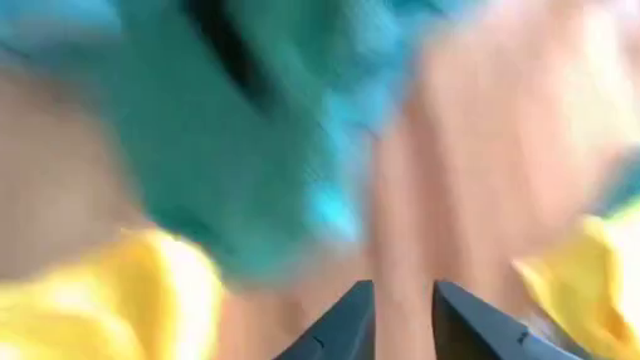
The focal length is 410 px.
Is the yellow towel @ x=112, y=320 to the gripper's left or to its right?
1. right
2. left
2. left

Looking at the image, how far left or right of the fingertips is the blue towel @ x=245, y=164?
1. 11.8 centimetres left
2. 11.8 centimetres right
1. 11.8 centimetres left

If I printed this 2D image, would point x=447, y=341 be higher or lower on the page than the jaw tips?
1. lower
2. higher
1. lower

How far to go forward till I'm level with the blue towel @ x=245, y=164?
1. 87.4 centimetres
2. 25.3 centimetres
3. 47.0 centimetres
2. 25.3 centimetres

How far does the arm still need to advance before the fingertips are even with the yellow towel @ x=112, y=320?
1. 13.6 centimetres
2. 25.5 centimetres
1. 13.6 centimetres

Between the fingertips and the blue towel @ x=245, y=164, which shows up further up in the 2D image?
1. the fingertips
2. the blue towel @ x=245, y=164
2. the blue towel @ x=245, y=164

